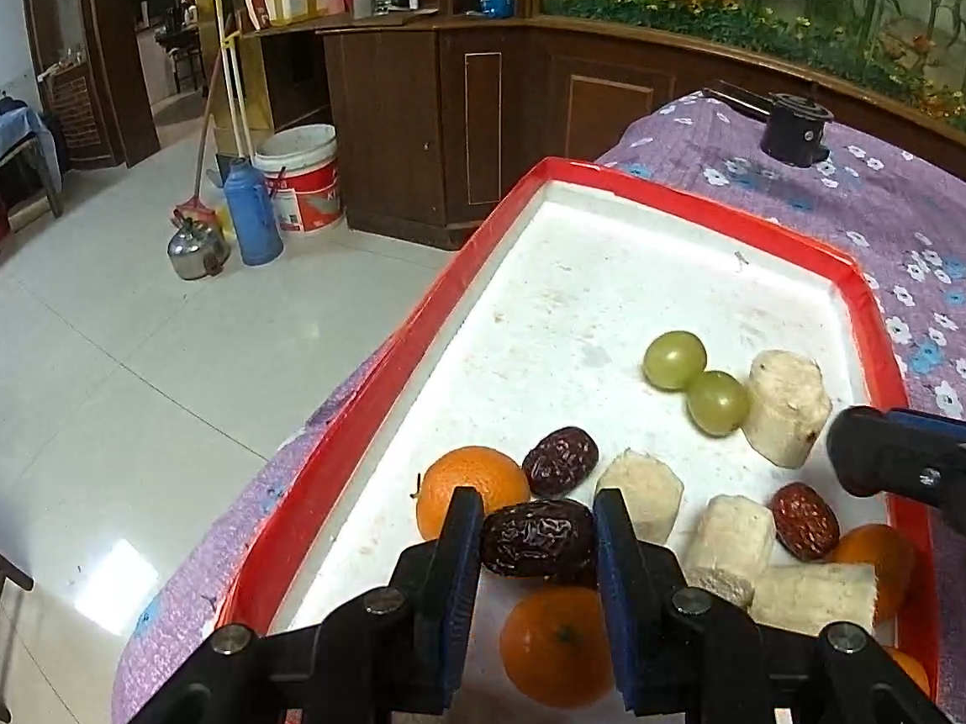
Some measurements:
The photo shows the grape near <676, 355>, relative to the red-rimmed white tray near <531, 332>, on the right.
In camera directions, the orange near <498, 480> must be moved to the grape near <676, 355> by 6.5 centimeters right, 3.6 centimeters up and 5.7 centimeters forward.
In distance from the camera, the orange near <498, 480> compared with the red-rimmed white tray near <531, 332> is closer.
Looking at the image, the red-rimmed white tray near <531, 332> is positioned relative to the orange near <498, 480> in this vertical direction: up.
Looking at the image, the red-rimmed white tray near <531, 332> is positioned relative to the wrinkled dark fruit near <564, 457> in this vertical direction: up.
